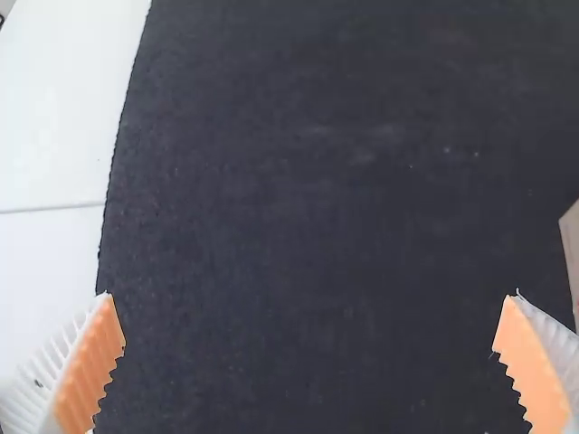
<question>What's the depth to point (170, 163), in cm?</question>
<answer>40.5 centimetres</answer>
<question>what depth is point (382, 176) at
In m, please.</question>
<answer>0.393 metres</answer>
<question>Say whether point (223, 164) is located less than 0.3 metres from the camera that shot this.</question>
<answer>no</answer>
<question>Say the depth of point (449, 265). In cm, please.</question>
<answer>36.5 centimetres</answer>
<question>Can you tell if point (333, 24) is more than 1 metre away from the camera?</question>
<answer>no</answer>
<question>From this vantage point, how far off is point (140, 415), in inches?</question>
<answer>12.9 inches</answer>
